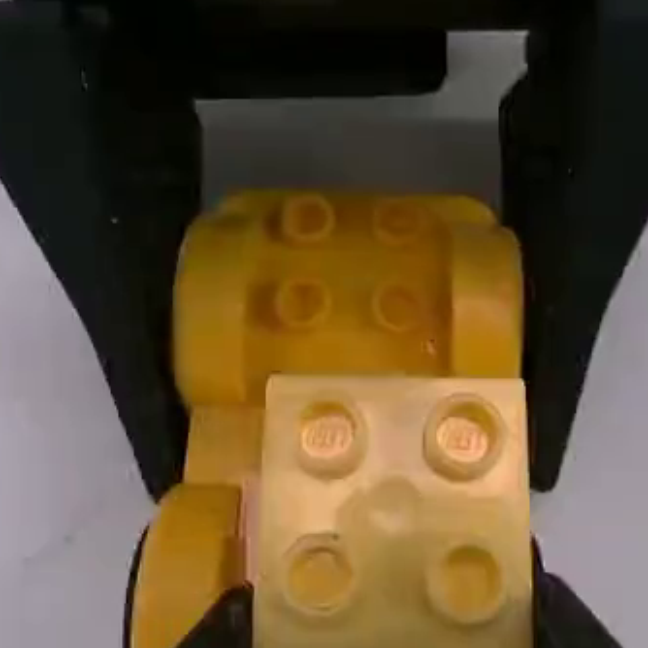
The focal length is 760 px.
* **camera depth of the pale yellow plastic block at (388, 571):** 3.4 inches
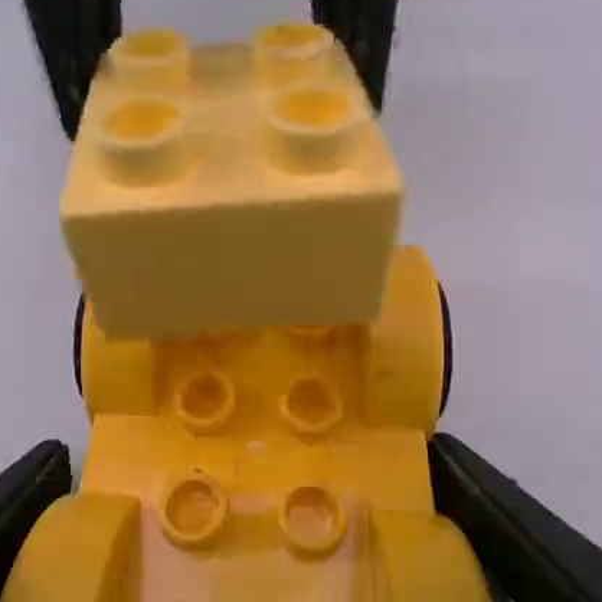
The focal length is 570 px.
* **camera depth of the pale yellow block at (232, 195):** 2.1 inches
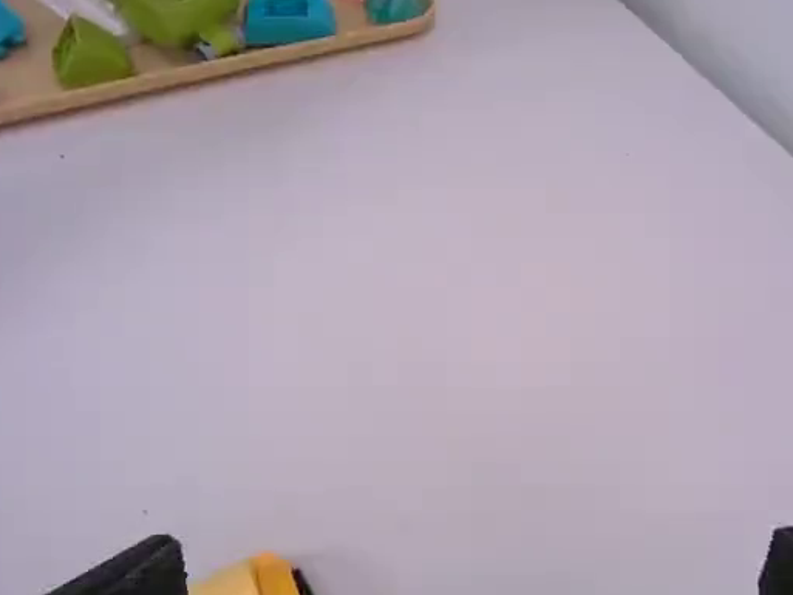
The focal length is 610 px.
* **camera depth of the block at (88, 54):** 14.1 inches
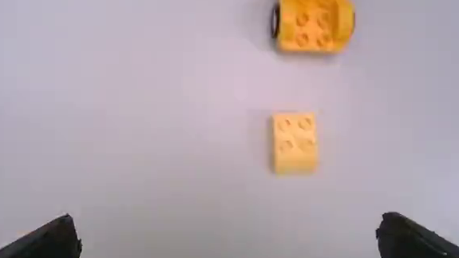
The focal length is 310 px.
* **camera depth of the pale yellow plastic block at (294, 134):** 9.6 inches
